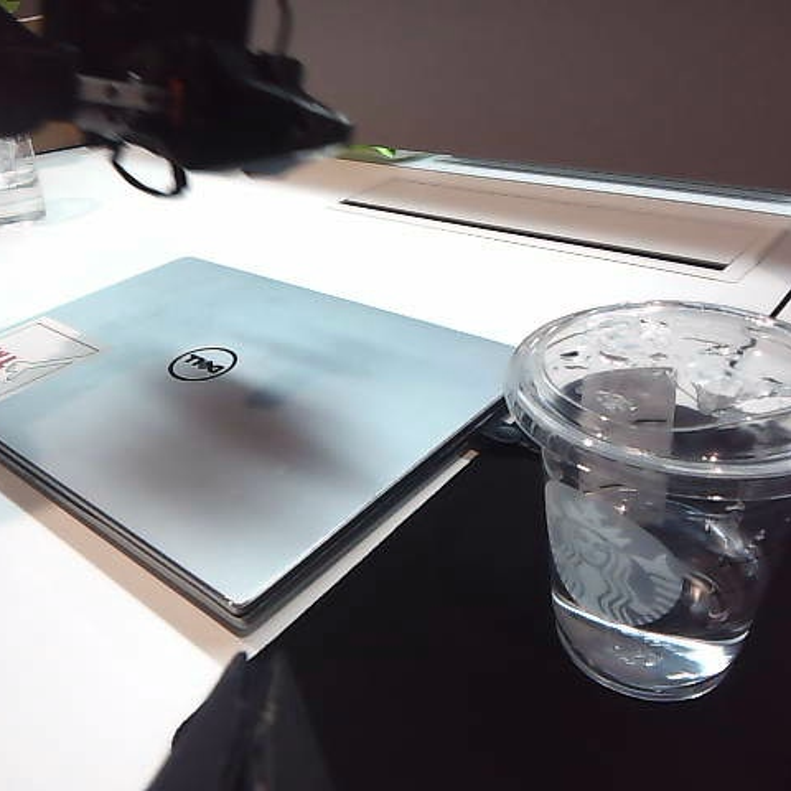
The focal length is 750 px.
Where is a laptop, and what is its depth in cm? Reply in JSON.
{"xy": [229, 421], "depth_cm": 38.7}
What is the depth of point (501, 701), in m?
0.245
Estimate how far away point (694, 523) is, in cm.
20.0
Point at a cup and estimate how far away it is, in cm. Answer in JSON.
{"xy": [688, 424], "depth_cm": 20.5}
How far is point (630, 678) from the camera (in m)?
0.240
